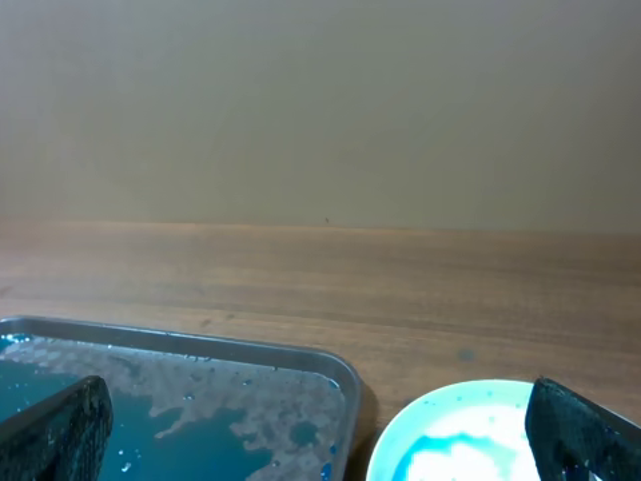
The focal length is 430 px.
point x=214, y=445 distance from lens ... 30.4 centimeters
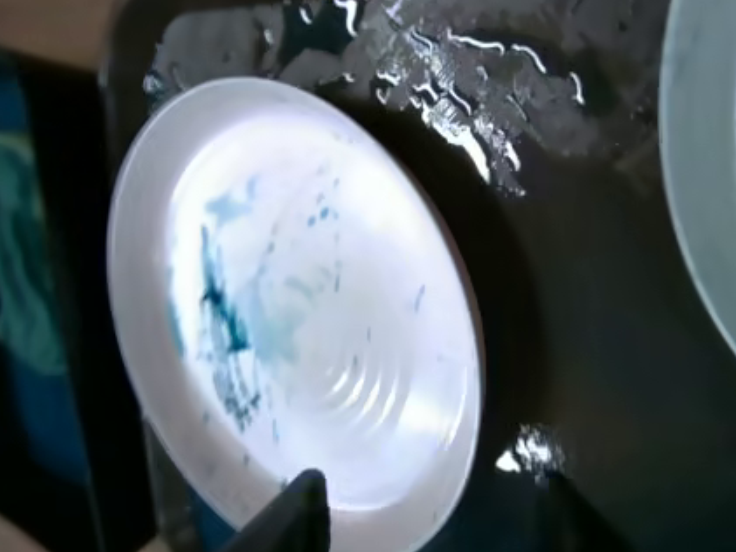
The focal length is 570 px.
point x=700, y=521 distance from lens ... 14.8 centimeters
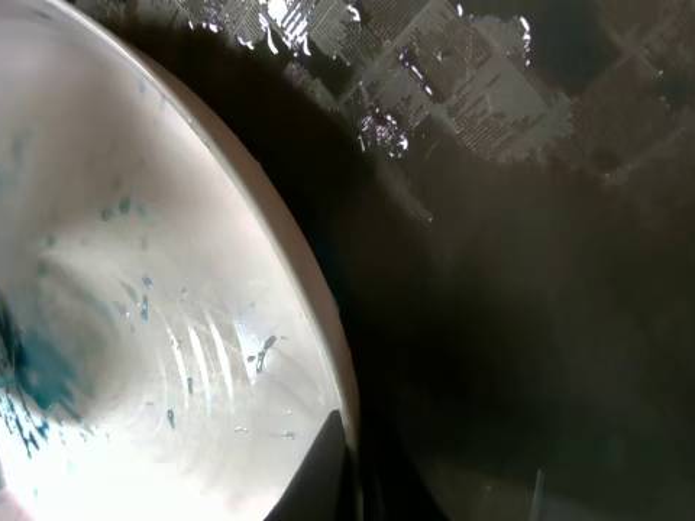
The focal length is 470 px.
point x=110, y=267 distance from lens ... 11.9 centimeters
